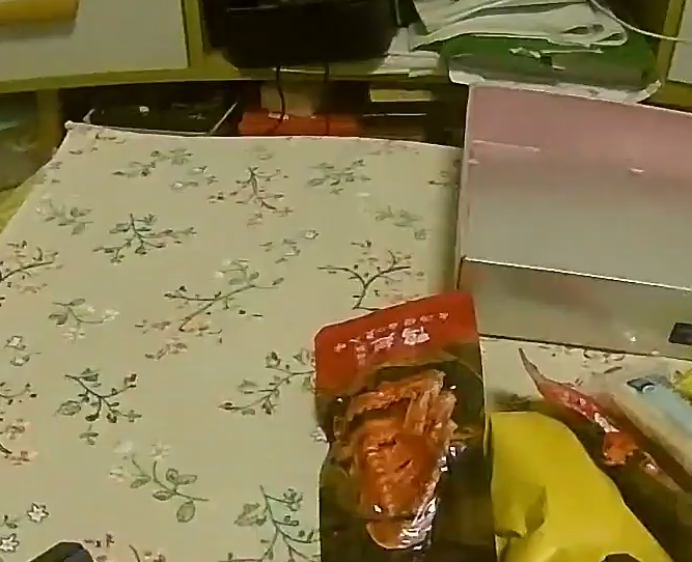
**For this image, determine the depth of the spot at (320, 118).**
36.1 inches.

**Which of the spot at (195, 304) and the spot at (449, 128) is the camera farther from?**
The spot at (449, 128).

**What's the depth to the spot at (55, 356)?**
14.0 inches.

**What's the depth to the spot at (427, 51)?**
33.0 inches.

**Is the spot at (238, 84) further back in the scene than the spot at (247, 502)?**
Yes.

